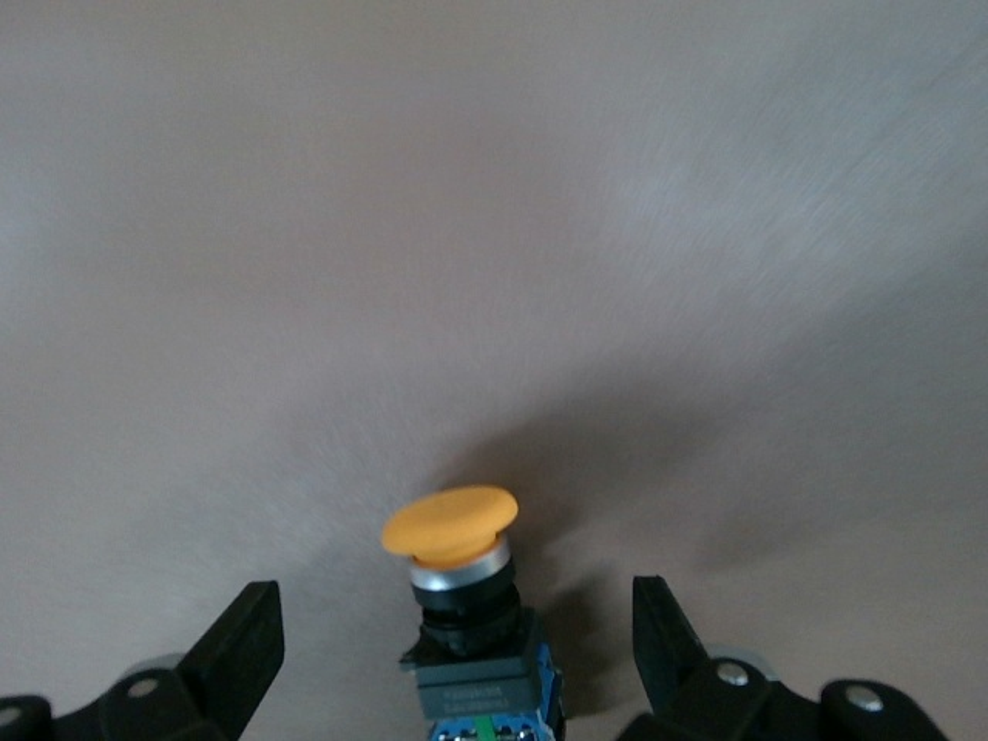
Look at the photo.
Camera-to-yellow button at [450, 524] range? Round it.

I'd say 16 cm.

Please, the length of the yellow button at [450, 524]? Round it.

About 4 cm, I think.

depth from camera for the orange-capped push-button switch at [463, 612]
Round it.

16 cm, roughly.

